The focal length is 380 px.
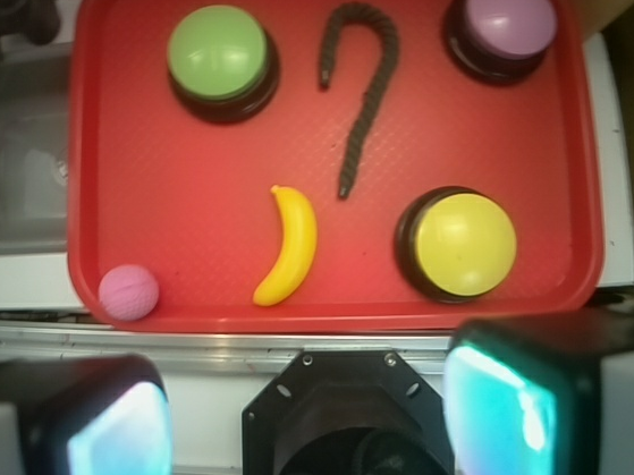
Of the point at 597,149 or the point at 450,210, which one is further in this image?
the point at 597,149

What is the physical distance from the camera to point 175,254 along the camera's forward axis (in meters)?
0.277

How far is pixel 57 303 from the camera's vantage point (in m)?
0.272

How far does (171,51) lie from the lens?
0.834ft

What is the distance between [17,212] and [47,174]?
0.038 metres

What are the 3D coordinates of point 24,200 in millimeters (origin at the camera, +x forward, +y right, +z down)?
(277, -229, -30)

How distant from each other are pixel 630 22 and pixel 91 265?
0.478 metres

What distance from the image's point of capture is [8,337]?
0.878 feet

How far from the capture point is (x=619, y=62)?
0.983 ft

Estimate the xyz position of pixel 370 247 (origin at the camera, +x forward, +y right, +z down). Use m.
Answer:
(0.282, 0.040, 0.008)

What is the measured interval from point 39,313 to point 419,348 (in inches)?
11.39

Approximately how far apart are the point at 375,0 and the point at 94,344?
346 mm

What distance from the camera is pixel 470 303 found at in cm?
27.9

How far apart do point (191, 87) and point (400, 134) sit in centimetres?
15.7

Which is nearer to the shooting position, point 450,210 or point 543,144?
point 450,210

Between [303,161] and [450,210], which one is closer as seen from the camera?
[450,210]

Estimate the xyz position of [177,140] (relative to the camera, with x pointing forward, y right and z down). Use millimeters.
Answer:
(283, -107, -75)

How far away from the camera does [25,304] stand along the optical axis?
27.1 centimetres

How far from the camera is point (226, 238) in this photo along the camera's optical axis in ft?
0.916

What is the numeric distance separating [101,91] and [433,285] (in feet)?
0.955

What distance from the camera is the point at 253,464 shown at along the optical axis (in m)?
0.251
